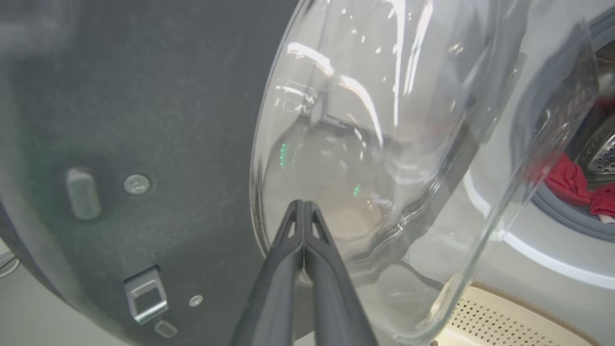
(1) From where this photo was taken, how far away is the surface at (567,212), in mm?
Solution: ~347 millimeters
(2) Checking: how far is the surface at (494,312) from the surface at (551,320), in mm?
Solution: ~86 millimeters
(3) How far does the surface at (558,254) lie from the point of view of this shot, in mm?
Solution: ~368 millimeters
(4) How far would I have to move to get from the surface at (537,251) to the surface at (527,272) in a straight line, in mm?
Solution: ~52 millimeters
